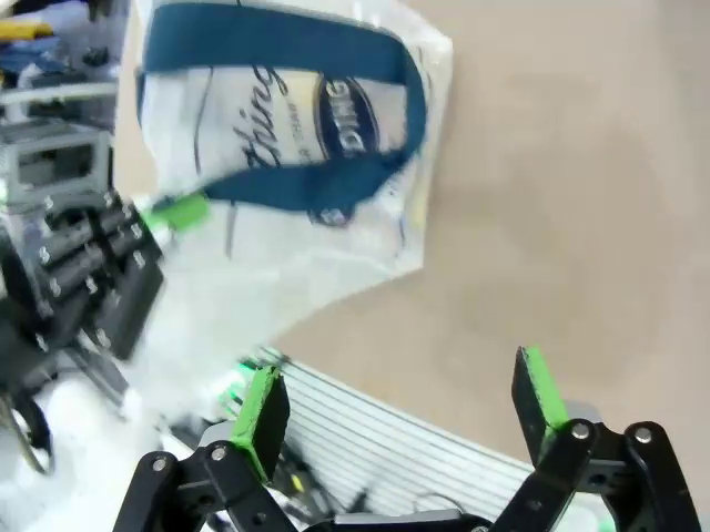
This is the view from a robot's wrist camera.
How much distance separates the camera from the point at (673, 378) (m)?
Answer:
0.332 metres
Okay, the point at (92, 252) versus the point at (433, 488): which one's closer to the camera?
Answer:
the point at (92, 252)
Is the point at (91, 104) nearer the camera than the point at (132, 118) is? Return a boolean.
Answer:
false
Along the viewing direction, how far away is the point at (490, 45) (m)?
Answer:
0.333 metres
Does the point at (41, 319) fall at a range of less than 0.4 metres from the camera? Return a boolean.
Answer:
true
